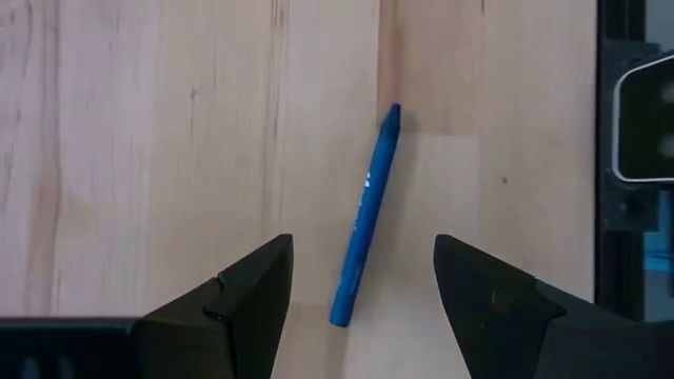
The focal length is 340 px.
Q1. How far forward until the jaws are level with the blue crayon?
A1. approximately 26 millimeters

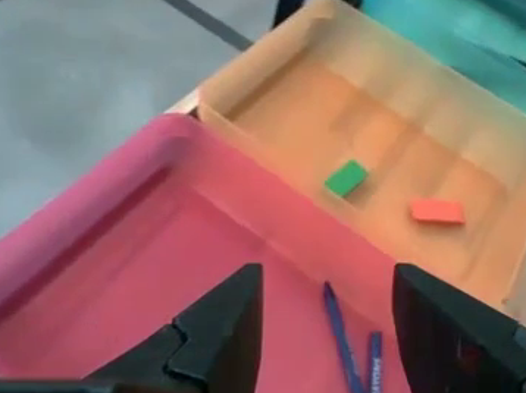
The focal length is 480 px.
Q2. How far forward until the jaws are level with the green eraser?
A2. approximately 282 millimeters

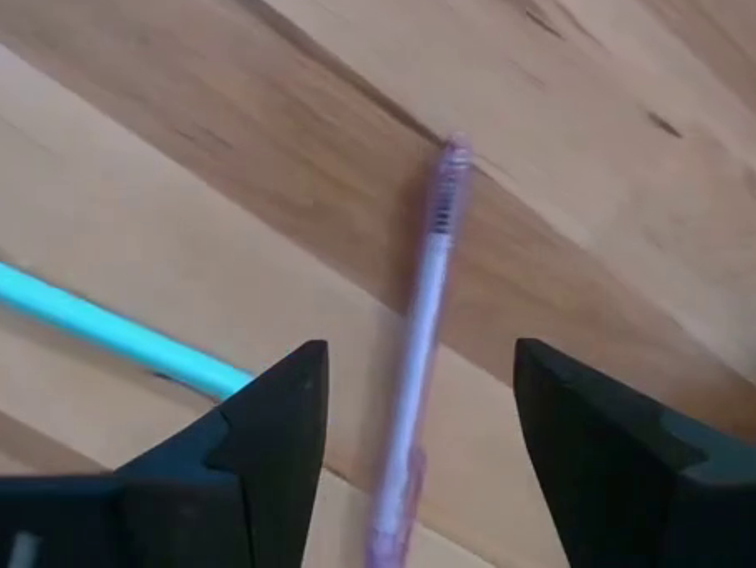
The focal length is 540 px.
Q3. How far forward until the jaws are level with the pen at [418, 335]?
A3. approximately 39 millimeters

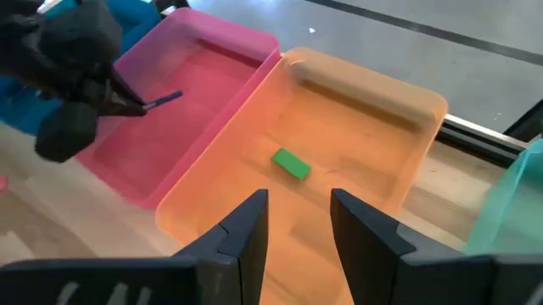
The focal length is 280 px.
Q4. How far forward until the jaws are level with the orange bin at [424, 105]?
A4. approximately 192 millimeters

